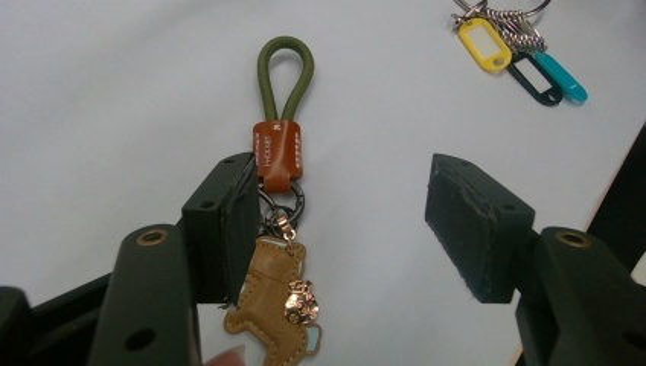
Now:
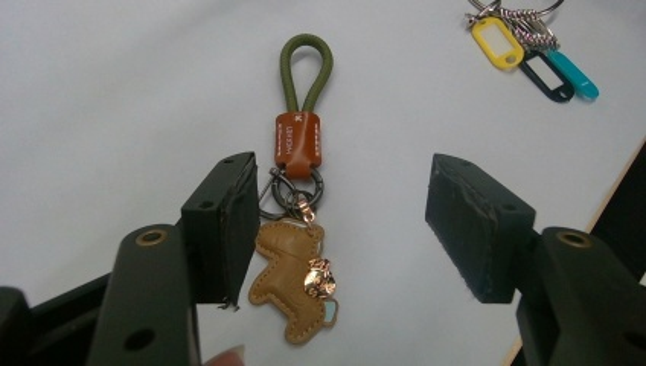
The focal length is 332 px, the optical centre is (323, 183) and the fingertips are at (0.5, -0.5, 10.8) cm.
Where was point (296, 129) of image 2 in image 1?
[275, 139]
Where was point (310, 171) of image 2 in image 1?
[290, 184]
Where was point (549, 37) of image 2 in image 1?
[536, 38]
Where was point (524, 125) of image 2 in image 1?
[514, 130]
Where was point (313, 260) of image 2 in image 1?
[294, 282]
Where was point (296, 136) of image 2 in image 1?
[274, 147]
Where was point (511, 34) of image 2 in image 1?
[498, 35]
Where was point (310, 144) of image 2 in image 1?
[290, 154]
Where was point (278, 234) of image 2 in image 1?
[255, 254]
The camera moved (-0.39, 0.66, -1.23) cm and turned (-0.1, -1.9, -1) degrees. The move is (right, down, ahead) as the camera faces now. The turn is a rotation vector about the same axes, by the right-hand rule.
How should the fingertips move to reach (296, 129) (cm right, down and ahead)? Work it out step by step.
Same point in image 1: (275, 139)
Lens distortion: small
Without the rotation = (275, 139) rotated by (0.1, 1.9, 1) degrees = (287, 138)
Disparity in x = 287 - 296 = -9 px, too small to triangulate
Depth ≈ 18.6 cm
Right of the camera = (x - centre x) · depth / focal length = (296 - 323) · 18.6 / 332 = -1.5 cm
Down from the camera = (y - centre y) · depth / focal length = (129 - 183) · 18.6 / 332 = -3.0 cm
From the fingertips = (right, down, depth) - fingertips = (-1.5, -3.0, 18.6) - (0.5, -0.5, 10.8) = (-2.0, -2.5, 7.8) cm
Would the fingertips close on that exact spot? no
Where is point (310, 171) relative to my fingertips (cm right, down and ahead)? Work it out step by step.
Same point in image 1: (290, 184)
Lens distortion: small
Without the rotation = (290, 184) rotated by (0.1, 1.9, 1) degrees = (301, 183)
Disparity in y = 183 - 171 = 12 px
Pixels from centre = 183 - 183 = 0 px
Depth = (focal length · move down - pixels from centre · move ahead) / disparity = (332 · 0.66 - 0 · (-1.23)) / 12 = (219.12 - 0) / 12 = 219.12 / 12 = 18.3 cm
Right of the camera = (x - centre x) · depth / focal length = (310 - 323) · 18.3 / 332 = -0.7 cm
Down from the camera = (y - centre y) · depth / focal length = (171 - 183) · 18.3 / 332 = -0.7 cm
From the fingertips = (right, down, depth) - fingertips = (-0.7, -0.7, 18.3) - (0.5, -0.5, 10.8) = (-1.2, -0.2, 7.5) cm
Would the fingertips close on that exact spot? no
